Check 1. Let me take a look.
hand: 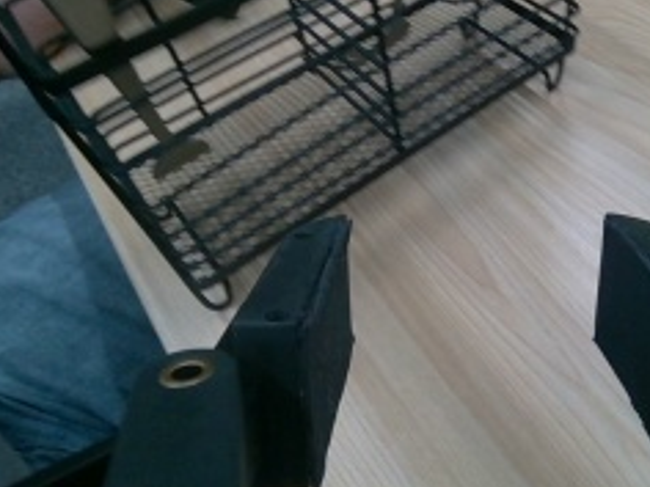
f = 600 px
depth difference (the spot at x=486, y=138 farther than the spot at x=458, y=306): 2 in.
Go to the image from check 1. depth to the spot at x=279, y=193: 11 in.
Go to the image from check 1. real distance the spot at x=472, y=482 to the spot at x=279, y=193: 6 in.
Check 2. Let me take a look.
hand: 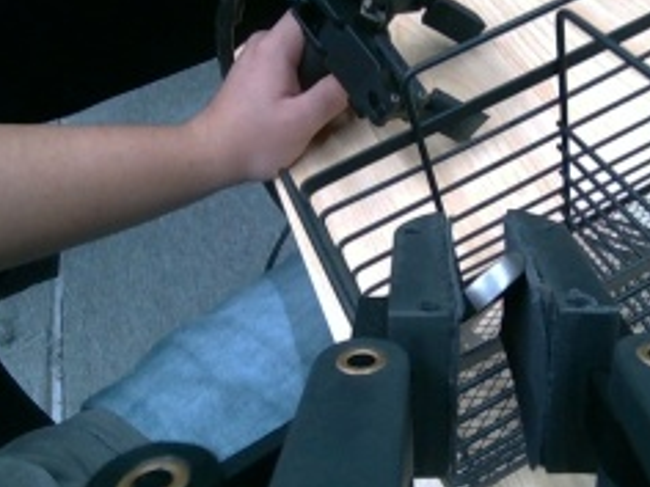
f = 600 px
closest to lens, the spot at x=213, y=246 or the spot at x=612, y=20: The spot at x=612, y=20.
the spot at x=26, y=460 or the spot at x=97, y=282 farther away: The spot at x=97, y=282.
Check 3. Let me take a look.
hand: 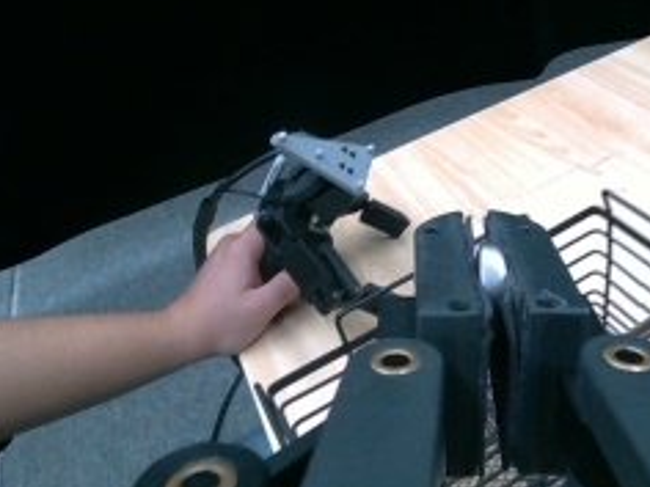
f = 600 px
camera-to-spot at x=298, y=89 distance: 54 in.
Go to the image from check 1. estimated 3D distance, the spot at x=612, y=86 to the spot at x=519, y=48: 2 in.
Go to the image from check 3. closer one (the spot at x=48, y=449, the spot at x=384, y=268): The spot at x=384, y=268.
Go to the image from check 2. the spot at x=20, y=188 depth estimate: 14 in.
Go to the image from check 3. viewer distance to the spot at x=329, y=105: 56 in.
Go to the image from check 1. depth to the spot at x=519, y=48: 12 in.
